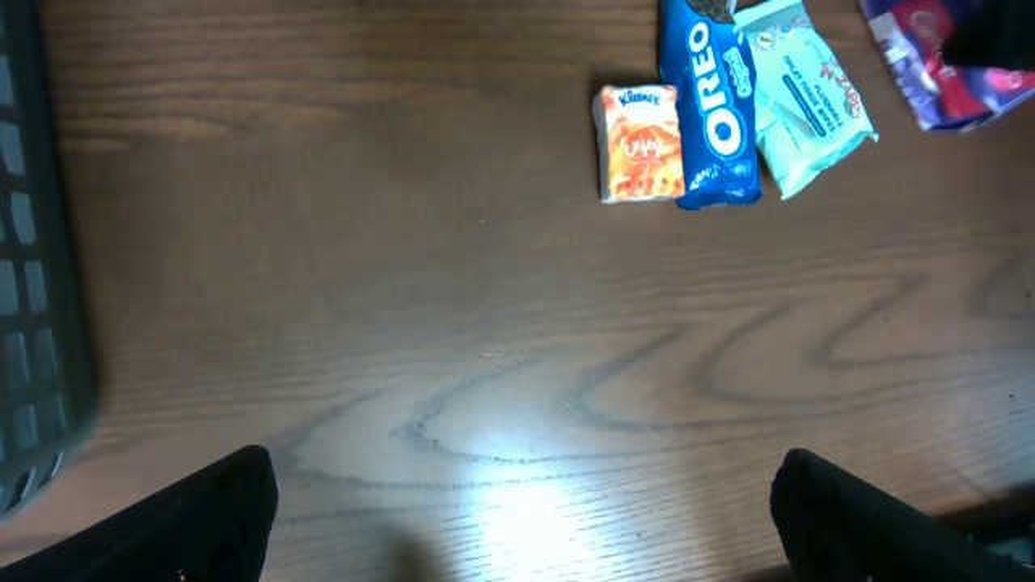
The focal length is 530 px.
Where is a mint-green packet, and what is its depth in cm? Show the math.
Position in the image: (814, 126)
Opposite edges: (756, 108), (840, 67)
Span in pixels = √((840 − 756)² + (108 − 67)²) = 93 px
Physical span ≈ 6.1 cm
Depth = focal length × physical span ÷ span in pixels = 530 × 6.1 ÷ 93 = 34.8 cm
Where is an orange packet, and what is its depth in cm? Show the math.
Position in the image: (634, 110)
Opposite edges: (634, 88), (643, 199)
Span in pixels = √((643 − 634)² + (199 − 88)²) = 111 px
Physical span ≈ 7.1 cm
Depth = focal length × physical span ÷ span in pixels = 530 × 7.1 ÷ 111 = 33.9 cm
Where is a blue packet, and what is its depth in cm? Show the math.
Position in the image: (705, 54)
Opposite edges: (677, 105), (752, 96)
Span in pixels = √((752 − 677)² + (105 − 96)²) = 76 px
Physical span ≈ 4.8 cm
Depth = focal length × physical span ÷ span in pixels = 530 × 4.8 ÷ 76 = 33.5 cm
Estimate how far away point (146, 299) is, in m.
0.333
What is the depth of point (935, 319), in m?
0.408
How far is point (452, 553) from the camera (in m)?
0.366
